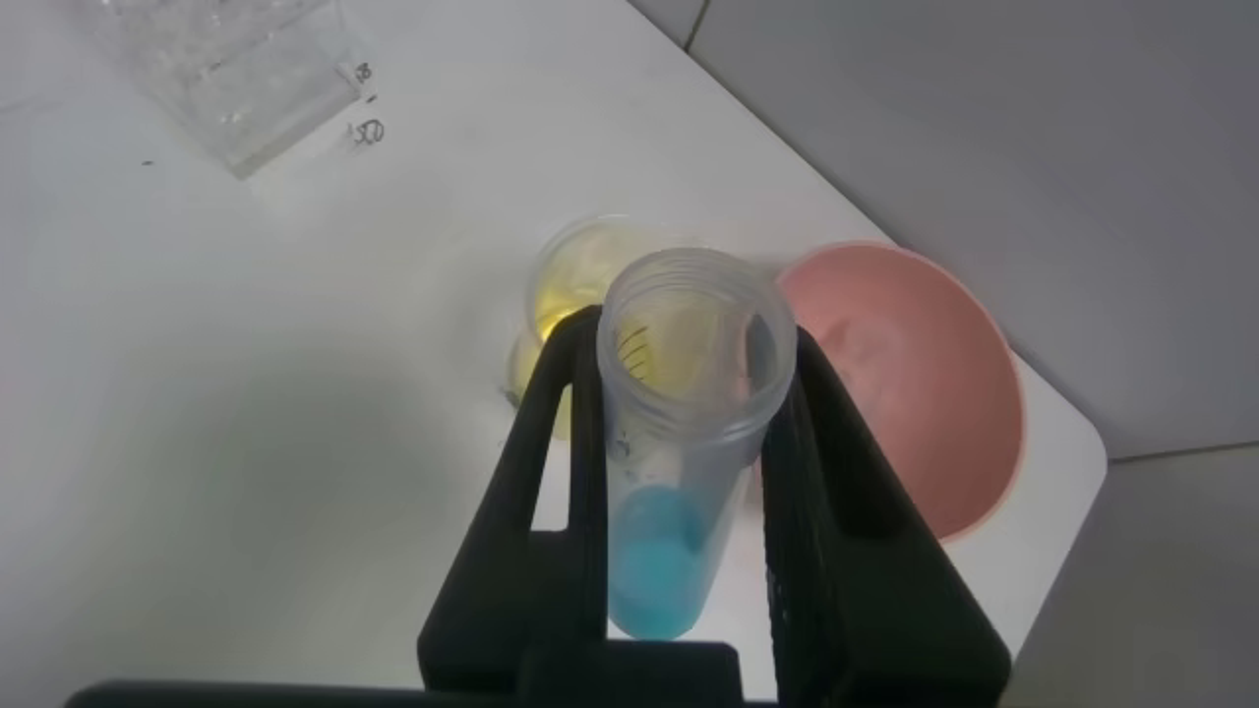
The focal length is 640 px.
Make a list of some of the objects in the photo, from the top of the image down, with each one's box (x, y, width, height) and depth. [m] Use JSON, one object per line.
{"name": "clear cup with yellow liquid", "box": [508, 214, 173, 225], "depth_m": 0.260}
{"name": "pink bowl", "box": [779, 242, 244, 297], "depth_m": 0.356}

